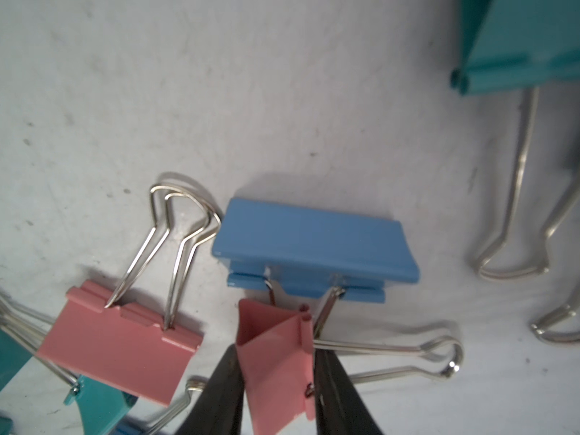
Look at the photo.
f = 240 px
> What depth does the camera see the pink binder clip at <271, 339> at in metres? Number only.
0.078
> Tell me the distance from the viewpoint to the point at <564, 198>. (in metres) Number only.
0.068
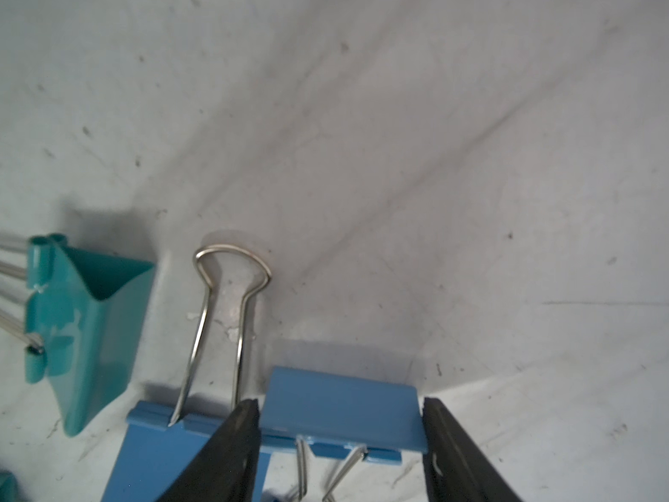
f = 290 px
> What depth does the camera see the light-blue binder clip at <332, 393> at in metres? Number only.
0.091
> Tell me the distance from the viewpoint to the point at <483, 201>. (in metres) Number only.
0.074
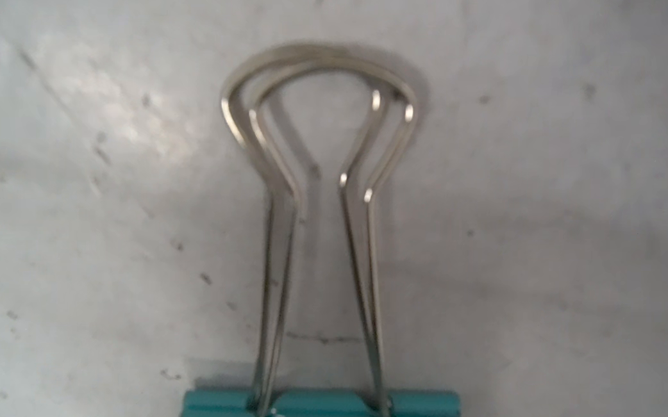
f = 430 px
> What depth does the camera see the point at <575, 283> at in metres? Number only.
0.064
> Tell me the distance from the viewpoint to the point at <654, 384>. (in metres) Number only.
0.072
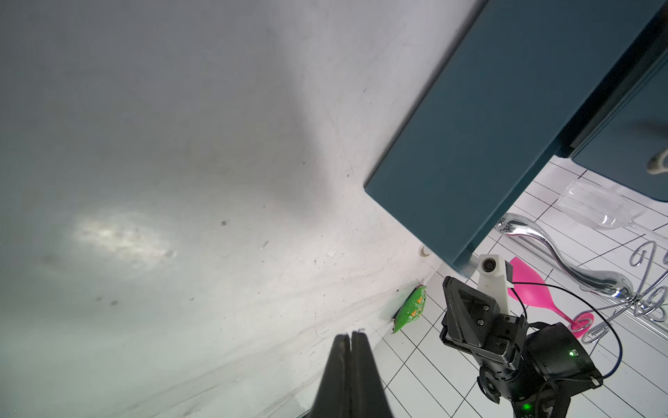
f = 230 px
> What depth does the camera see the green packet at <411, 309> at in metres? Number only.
0.615
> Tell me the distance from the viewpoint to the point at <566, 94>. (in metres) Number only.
0.096
